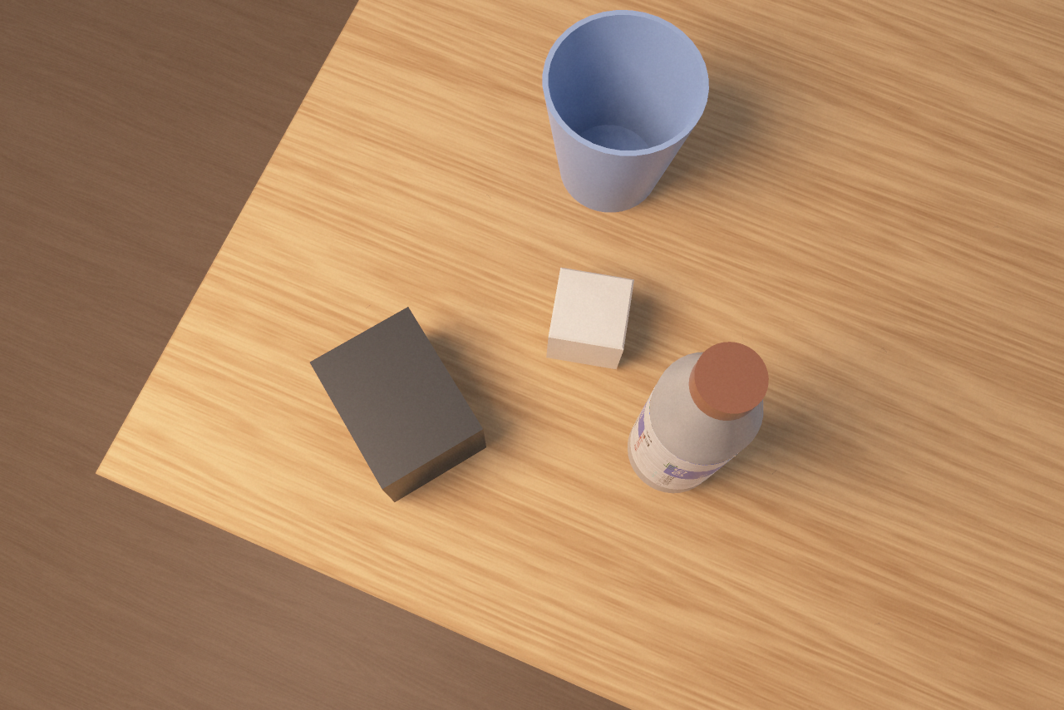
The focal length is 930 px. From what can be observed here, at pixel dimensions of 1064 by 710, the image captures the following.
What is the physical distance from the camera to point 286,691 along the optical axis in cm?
112.1

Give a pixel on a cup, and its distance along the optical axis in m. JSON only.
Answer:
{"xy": [621, 104], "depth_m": 0.558}

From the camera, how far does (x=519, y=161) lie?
57.2 cm

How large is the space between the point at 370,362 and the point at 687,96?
222 millimetres

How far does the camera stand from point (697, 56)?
0.487 metres

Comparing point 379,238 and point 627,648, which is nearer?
point 627,648

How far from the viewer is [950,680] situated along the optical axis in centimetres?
49.0

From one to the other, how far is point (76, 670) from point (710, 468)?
988 mm

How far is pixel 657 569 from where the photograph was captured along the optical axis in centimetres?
50.4

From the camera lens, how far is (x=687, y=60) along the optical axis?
49.6cm

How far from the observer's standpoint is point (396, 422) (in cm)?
47.4

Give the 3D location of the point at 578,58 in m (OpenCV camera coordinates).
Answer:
(0.026, -0.163, 0.513)

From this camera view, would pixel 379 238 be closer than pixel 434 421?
No

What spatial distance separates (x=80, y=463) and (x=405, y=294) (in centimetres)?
84.0

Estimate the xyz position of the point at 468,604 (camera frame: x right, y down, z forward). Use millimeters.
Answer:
(-34, 133, 497)

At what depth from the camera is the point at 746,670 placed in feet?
1.607

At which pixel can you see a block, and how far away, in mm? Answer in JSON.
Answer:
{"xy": [400, 404], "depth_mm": 477}

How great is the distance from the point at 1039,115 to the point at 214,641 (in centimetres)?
102.4

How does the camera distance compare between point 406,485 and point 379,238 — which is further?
point 379,238
